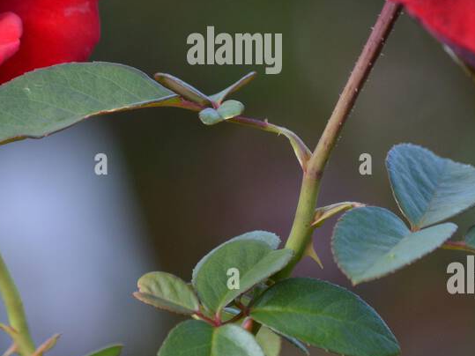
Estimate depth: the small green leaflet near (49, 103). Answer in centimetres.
~32.0 cm
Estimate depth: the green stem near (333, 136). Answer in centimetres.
~31.6 cm
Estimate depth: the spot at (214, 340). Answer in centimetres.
~32.0 cm
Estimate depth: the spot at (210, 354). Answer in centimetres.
~31.8 cm
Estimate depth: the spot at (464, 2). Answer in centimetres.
~30.5 cm
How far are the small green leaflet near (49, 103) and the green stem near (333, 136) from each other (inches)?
~2.1 in
